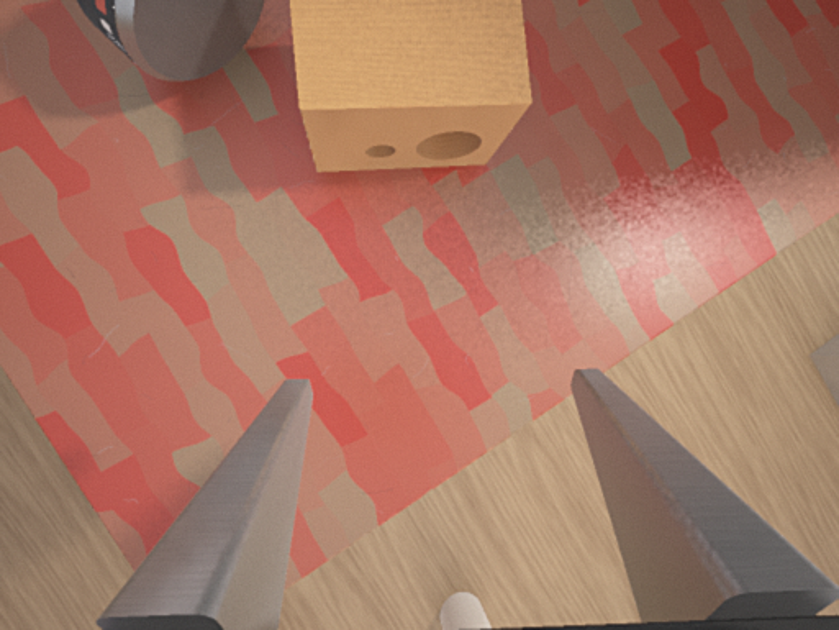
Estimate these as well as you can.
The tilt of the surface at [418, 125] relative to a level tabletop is 90°.
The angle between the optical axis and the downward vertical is 8°.
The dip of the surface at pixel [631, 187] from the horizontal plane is 0°.
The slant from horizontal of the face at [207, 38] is 90°.
